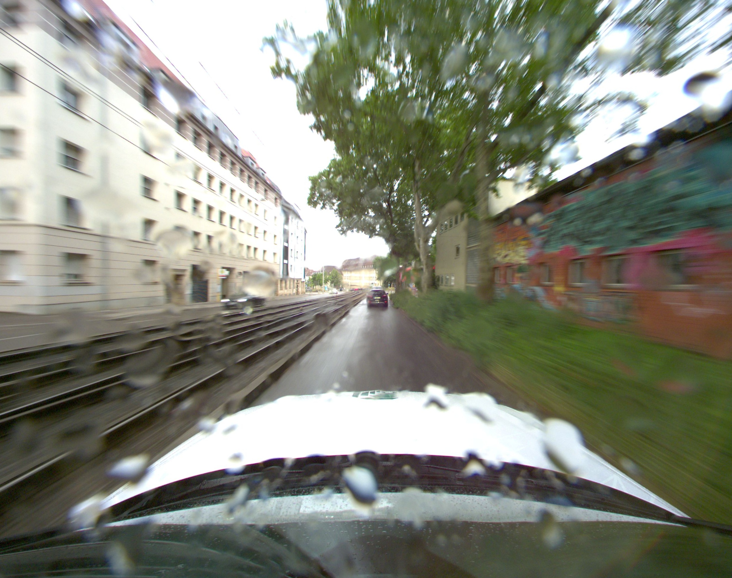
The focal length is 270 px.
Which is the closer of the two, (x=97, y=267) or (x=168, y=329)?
(x=168, y=329)

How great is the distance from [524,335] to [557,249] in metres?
7.42

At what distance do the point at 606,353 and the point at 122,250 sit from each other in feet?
77.8

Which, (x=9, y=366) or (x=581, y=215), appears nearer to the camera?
(x=9, y=366)

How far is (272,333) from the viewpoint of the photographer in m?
9.08

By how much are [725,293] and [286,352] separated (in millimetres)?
9117

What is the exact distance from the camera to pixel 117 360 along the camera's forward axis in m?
5.53

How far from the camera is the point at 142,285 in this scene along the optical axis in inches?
751

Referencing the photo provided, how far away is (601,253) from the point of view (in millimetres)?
8006

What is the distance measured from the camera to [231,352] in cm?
681

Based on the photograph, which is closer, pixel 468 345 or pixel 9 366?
pixel 468 345

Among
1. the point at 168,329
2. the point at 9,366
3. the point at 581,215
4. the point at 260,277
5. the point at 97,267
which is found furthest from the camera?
the point at 260,277

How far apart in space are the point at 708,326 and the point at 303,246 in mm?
66357

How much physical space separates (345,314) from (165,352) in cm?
1043

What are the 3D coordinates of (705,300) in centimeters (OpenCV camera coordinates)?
(666, 27, 545)

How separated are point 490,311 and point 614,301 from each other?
490 cm

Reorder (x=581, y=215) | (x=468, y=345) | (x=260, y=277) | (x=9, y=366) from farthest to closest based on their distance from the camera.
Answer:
1. (x=260, y=277)
2. (x=581, y=215)
3. (x=9, y=366)
4. (x=468, y=345)

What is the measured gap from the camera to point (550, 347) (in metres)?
3.66

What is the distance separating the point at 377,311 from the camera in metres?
18.5

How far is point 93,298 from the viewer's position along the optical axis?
15.8 m

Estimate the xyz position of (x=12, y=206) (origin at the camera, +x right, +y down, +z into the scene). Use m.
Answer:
(-17.92, -4.00, 13.68)

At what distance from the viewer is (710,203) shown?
5.44 metres

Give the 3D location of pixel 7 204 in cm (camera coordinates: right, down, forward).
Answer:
(-1818, -411, 1370)
